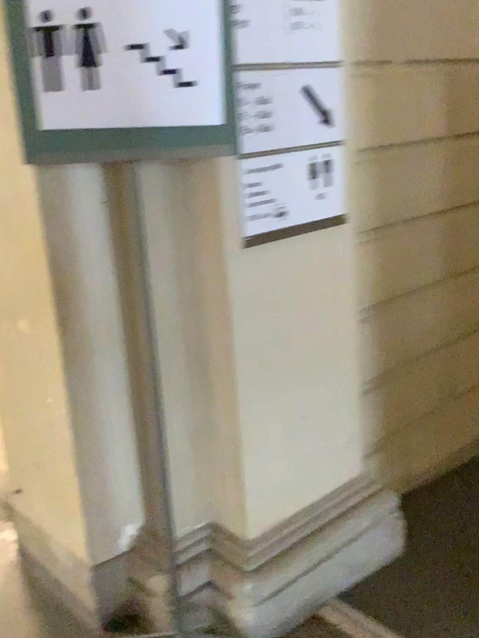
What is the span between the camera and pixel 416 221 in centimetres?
266

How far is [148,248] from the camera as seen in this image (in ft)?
6.19

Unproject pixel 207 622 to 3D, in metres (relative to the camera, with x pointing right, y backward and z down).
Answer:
(-0.09, -2.05, 0.89)

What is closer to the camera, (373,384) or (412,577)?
(412,577)

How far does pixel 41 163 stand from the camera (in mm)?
1633

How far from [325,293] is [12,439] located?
114 cm

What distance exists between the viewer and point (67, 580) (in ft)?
7.53

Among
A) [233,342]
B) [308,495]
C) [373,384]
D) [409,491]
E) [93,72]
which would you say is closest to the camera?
[93,72]

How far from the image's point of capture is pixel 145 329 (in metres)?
1.82

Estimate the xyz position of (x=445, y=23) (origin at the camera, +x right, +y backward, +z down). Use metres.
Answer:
(0.77, -2.58, -1.11)

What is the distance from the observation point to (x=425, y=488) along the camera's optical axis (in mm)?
2915

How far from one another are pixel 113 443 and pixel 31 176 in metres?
0.82

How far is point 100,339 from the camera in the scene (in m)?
1.98

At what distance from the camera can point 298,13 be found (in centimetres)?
185

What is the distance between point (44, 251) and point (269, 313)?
2.10 ft

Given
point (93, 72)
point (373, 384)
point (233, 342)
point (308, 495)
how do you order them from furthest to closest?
point (373, 384) > point (308, 495) > point (233, 342) > point (93, 72)

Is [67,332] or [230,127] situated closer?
[230,127]

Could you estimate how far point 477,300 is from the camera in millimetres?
3054

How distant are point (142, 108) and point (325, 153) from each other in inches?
27.3

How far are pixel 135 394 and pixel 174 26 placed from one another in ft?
3.48

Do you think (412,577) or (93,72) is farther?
(412,577)

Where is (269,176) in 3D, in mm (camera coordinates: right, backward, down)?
(82, -1879, -388)

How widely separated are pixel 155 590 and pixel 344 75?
1.65m
